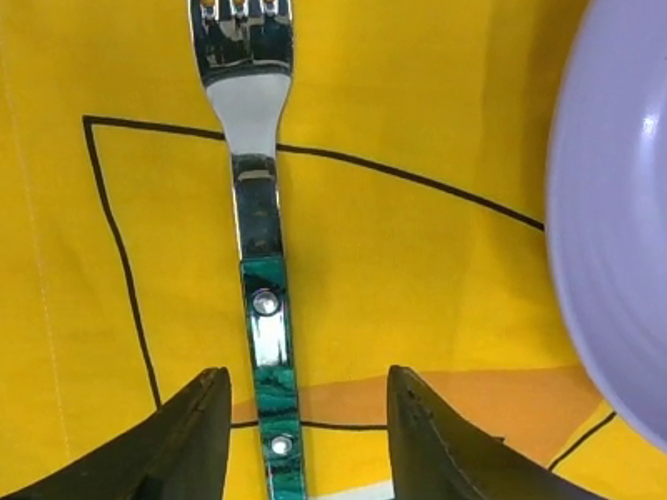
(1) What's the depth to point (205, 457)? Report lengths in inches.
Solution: Estimated at 4.6 in.
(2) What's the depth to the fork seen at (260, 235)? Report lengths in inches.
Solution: Estimated at 6.5 in.
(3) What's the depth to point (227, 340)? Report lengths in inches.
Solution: Estimated at 7.1 in.
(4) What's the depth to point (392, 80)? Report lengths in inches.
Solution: Estimated at 6.4 in.
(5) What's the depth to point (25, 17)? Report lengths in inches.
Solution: Estimated at 5.9 in.
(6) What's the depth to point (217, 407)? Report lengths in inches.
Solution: Estimated at 5.1 in.
